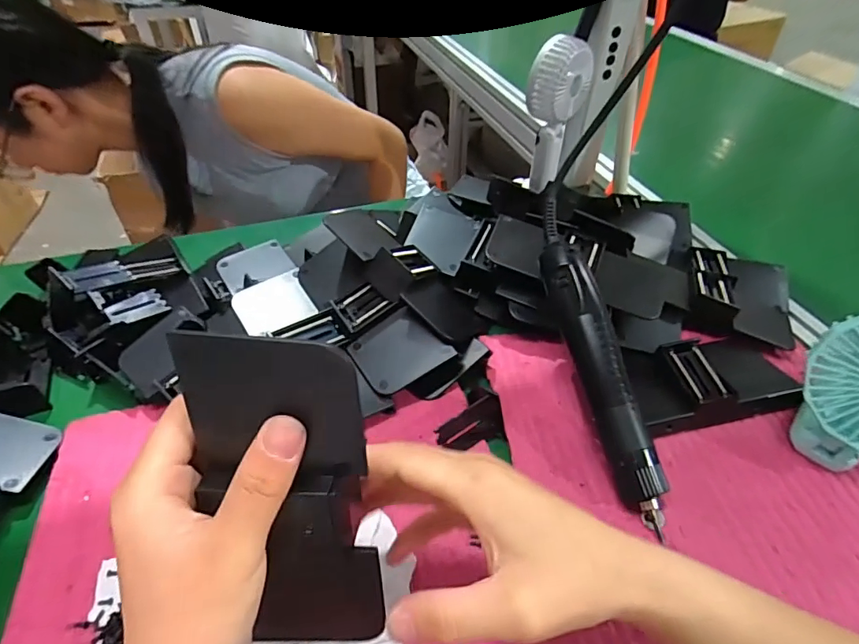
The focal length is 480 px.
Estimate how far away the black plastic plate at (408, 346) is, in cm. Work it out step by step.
Edges: (364, 377), (432, 332)
Real size ≈ 6.7 cm
Apparent size = √((432 - 364)² + (377 - 332)²) = 82 px
Depth = focal length × real size / apparent size = 480 × 6.7 / 82 = 39.2 cm
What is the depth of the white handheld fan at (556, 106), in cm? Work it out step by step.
Edges: (575, 36), (529, 188)
Real size ≈ 18.8 cm
Apparent size = √((575 - 529)² + (188 - 36)²) = 159 px
Depth = focal length × real size / apparent size = 480 × 18.8 / 159 = 56.8 cm
